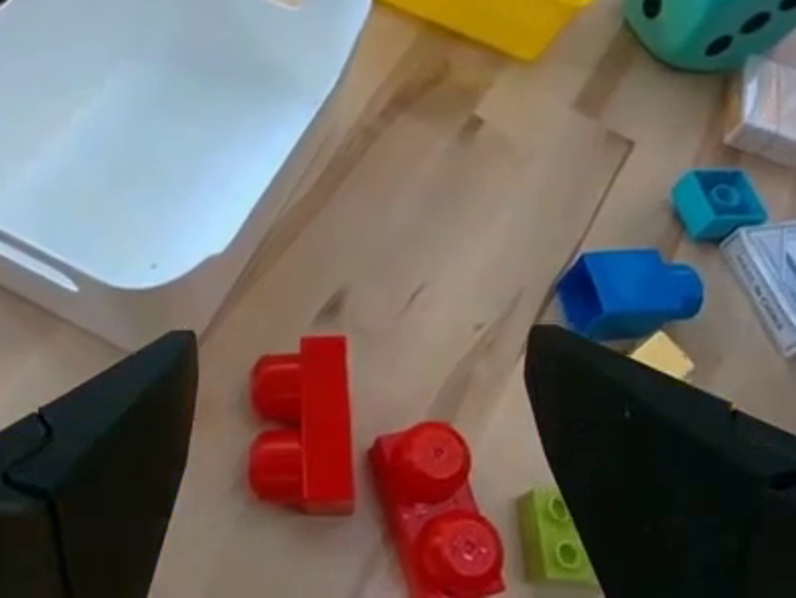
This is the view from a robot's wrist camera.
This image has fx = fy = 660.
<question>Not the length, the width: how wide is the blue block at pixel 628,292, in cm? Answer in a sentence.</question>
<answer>I'd estimate 4.0 centimeters.</answer>
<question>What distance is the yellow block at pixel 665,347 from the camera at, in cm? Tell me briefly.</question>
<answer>27.7 centimeters.</answer>
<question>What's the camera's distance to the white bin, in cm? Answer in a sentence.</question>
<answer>Its depth is about 34.6 centimeters.</answer>
